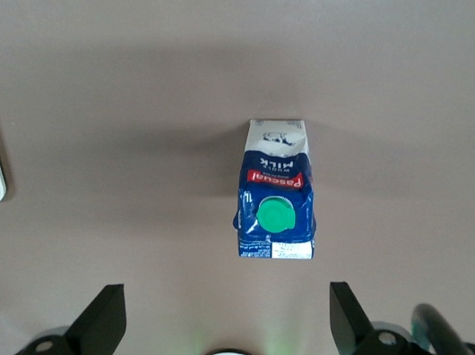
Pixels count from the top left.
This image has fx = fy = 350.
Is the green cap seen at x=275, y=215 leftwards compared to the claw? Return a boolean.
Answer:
false
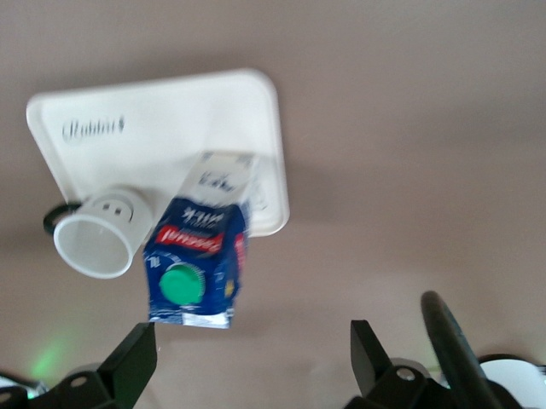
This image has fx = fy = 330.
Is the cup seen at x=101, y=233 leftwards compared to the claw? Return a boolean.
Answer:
true
